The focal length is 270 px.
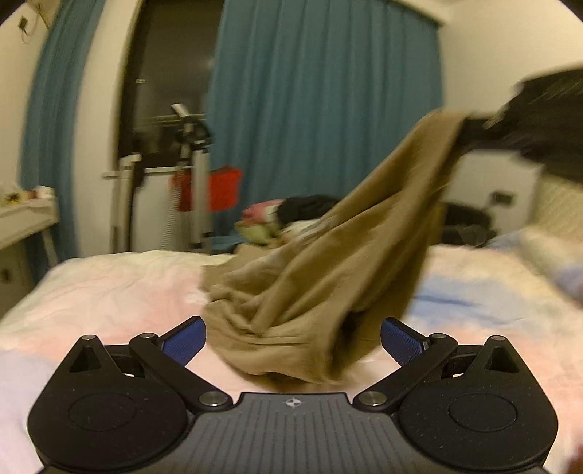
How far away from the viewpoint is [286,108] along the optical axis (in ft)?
4.860

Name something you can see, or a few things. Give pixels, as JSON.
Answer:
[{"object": "tan garment", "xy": [328, 270]}]

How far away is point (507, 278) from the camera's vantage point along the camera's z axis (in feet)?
1.899

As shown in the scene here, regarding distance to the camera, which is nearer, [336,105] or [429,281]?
[429,281]

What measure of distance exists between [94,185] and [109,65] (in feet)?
2.723

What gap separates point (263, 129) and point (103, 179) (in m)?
1.067

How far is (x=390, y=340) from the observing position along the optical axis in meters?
0.121

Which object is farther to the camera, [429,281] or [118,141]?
[118,141]

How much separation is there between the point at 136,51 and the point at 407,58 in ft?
6.540

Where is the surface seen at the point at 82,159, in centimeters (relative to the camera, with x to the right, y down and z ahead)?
(-137.2, -61.9, 125.3)

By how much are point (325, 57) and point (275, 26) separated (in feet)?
1.299

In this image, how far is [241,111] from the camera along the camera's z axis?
139.2 cm

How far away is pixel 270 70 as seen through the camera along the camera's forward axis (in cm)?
135.0

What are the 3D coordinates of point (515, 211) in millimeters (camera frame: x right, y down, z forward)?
(1390, -278, 1279)

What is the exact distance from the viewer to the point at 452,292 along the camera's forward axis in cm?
52.2

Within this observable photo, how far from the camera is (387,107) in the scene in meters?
1.636

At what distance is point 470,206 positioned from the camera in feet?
5.008
